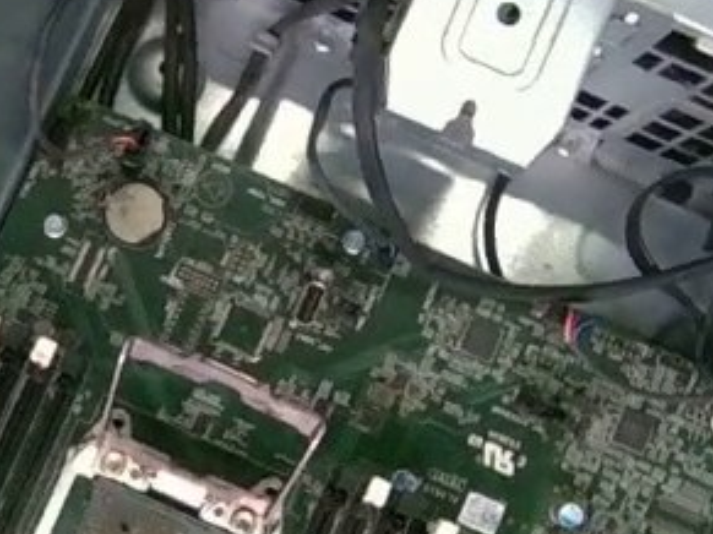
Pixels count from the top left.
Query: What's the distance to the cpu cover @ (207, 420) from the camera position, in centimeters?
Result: The depth is 31.6 cm.
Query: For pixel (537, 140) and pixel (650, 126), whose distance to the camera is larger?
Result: Pixel (650, 126) is further.
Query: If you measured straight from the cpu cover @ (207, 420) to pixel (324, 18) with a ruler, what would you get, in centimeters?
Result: Just about 14.5 cm.
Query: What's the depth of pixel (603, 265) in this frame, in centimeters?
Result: Around 35.8 cm.
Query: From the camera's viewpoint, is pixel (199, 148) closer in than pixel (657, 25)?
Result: No.
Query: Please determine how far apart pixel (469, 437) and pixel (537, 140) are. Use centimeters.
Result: Best guess: 11.3 cm.
